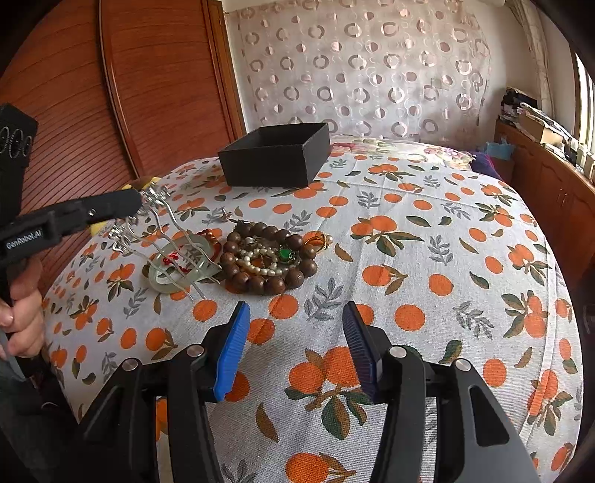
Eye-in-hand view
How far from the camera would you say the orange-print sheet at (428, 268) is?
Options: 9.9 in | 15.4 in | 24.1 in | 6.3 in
6.3 in

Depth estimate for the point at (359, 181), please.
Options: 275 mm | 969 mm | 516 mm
275 mm

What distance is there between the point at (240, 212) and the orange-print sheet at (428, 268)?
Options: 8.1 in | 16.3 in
8.1 in

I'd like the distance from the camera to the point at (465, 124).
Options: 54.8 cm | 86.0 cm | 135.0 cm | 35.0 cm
135.0 cm

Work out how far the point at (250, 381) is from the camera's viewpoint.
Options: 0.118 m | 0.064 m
0.118 m

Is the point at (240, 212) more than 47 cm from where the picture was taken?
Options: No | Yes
No

